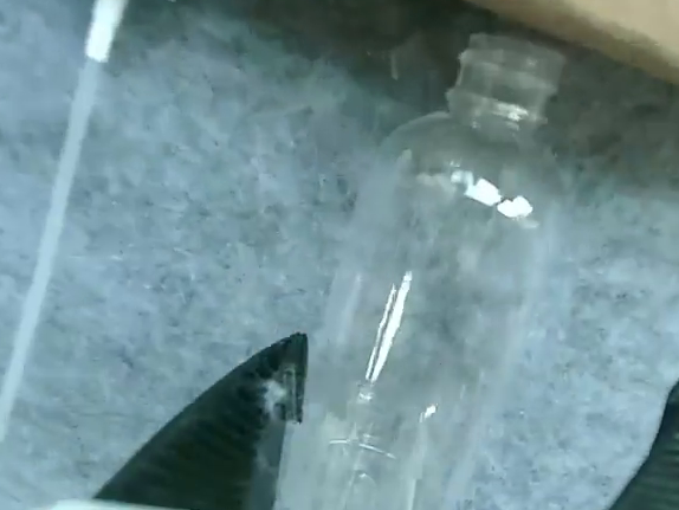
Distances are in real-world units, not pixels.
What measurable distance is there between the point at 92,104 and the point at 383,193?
7.4 centimetres

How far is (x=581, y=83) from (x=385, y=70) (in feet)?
0.145

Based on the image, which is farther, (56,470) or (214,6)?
(56,470)

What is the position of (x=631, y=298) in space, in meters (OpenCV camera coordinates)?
(0.072, 0.011, 0.130)

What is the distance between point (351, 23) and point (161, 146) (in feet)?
0.179

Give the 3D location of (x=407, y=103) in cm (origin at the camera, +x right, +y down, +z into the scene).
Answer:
(1.6, -3.5, 12.4)

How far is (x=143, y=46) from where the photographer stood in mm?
127

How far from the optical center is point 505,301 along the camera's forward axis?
13.4 cm

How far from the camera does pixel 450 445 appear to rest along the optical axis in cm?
14.7

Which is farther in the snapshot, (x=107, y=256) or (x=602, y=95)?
(x=107, y=256)

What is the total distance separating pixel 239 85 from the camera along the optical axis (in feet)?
0.417

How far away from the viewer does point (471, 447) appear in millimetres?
147

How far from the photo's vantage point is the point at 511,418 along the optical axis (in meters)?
0.143

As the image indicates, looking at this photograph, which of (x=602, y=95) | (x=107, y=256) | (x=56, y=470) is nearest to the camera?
(x=602, y=95)

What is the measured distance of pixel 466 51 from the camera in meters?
0.119

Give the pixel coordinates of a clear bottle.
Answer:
(443, 298)

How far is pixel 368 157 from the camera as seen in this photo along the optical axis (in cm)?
12.8

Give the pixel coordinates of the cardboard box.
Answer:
(607, 14)

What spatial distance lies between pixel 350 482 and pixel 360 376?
31mm
